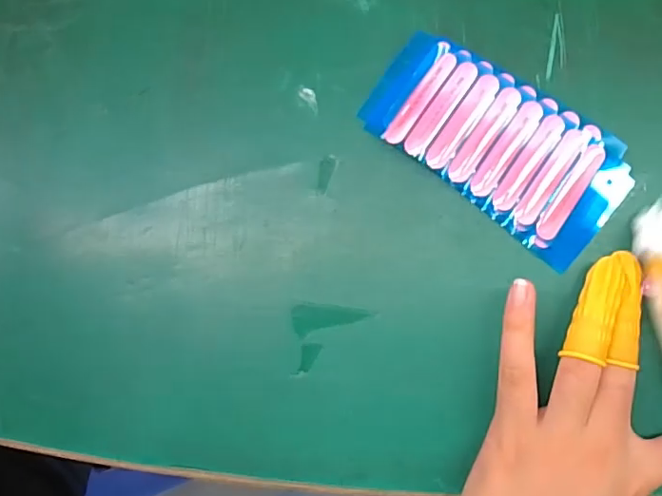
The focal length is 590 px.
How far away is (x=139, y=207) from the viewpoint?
30.5 cm

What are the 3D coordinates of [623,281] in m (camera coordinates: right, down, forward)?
(0.124, 0.012, 0.227)

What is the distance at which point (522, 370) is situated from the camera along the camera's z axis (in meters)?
0.23

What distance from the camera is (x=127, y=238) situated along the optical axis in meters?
0.31

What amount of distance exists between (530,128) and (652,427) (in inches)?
5.93

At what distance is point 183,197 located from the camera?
299mm

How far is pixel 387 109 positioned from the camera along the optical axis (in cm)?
27.5

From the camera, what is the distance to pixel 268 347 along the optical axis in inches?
11.01

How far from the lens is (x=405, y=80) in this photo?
27.5 centimetres

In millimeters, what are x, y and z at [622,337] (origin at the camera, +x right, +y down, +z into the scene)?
(122, 36, 222)

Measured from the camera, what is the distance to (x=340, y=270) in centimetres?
27.5

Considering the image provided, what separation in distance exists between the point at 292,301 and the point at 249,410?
0.06 metres

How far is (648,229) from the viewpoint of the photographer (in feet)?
0.77

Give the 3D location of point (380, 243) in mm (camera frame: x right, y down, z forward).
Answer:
(23, -2, 272)
